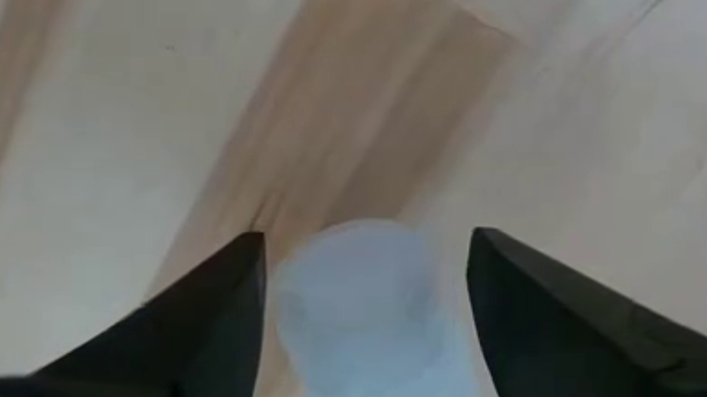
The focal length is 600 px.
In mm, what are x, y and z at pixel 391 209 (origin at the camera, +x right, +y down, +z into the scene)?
(8, 2, 125)

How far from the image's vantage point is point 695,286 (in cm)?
14.9

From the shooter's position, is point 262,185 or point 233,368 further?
point 262,185

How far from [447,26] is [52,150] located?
0.08 metres

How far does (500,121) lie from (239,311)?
2.54 inches

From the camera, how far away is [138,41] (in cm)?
9.9

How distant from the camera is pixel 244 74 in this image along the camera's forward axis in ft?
0.34

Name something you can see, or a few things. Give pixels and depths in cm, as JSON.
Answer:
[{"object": "pale translucent medicine bottle", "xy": [359, 321], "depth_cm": 11.8}]

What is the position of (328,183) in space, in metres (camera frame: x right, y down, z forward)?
(-0.005, -0.003, 0.120)

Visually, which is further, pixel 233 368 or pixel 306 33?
pixel 306 33

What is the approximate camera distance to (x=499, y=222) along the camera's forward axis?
13.1 cm

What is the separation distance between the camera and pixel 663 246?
0.14 m

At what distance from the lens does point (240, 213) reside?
0.398 feet

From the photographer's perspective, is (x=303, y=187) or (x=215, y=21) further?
(x=303, y=187)

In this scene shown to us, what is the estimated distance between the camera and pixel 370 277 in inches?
4.60

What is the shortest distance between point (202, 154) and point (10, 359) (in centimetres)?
7.2

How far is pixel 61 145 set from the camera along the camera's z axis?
108mm
